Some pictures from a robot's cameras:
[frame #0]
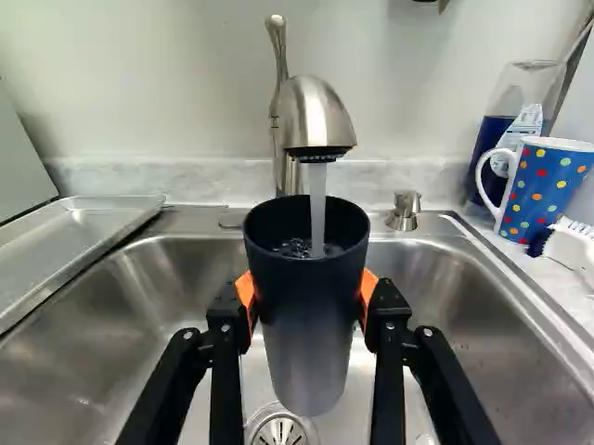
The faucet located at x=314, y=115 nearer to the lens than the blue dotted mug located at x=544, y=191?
yes

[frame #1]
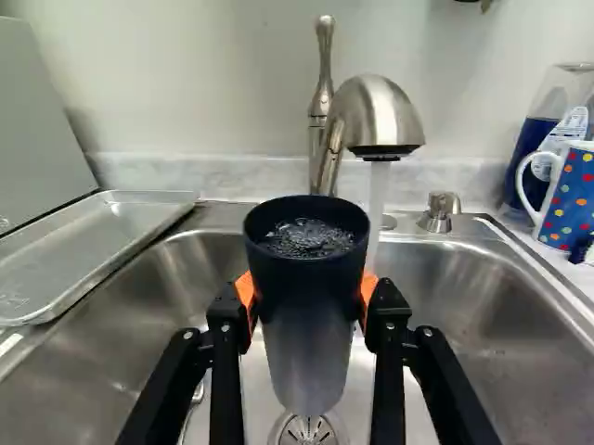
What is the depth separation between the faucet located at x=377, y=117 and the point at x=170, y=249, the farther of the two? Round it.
9 inches

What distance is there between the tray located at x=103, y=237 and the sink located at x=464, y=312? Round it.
24 inches

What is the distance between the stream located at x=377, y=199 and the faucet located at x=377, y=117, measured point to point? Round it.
2 inches

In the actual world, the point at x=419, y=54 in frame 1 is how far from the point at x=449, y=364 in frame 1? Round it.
17 inches

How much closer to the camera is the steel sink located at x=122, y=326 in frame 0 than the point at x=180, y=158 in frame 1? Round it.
5 inches

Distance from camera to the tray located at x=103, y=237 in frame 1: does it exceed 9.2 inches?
yes

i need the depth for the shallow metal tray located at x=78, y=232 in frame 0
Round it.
15 inches

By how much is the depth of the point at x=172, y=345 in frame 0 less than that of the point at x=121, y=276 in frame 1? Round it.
7 inches

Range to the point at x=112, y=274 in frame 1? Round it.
11 inches

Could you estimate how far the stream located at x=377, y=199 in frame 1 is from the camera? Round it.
6 inches

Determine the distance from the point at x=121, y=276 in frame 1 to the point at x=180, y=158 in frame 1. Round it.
11 inches

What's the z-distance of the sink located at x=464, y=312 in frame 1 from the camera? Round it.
14 inches

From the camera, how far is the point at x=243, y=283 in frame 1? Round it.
6 inches

